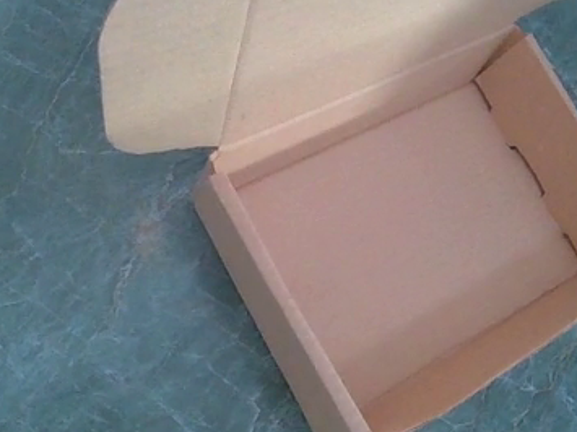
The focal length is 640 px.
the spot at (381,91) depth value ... 24 cm
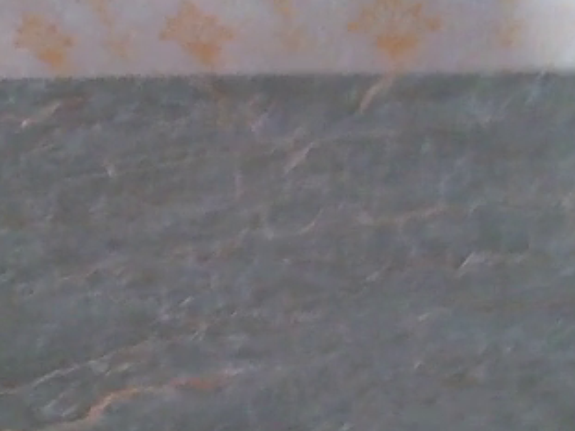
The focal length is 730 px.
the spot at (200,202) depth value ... 47 cm
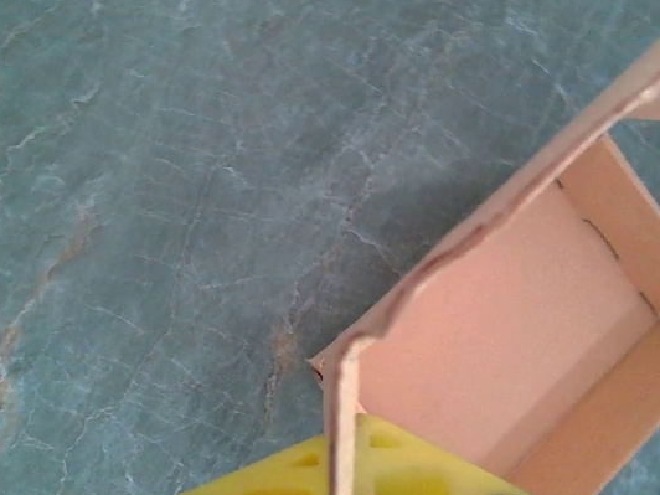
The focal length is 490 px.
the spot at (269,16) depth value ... 24 cm
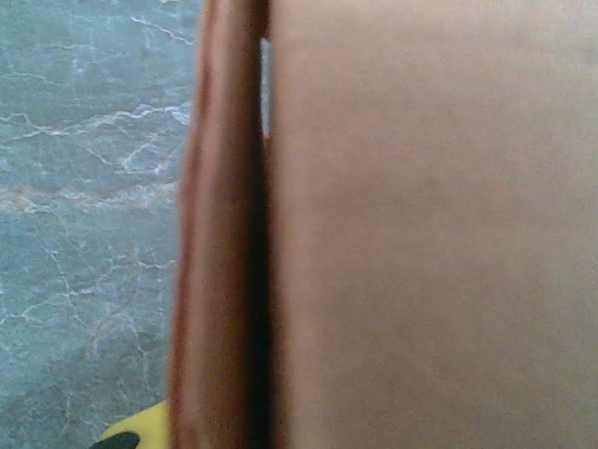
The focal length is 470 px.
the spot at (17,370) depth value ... 15 cm
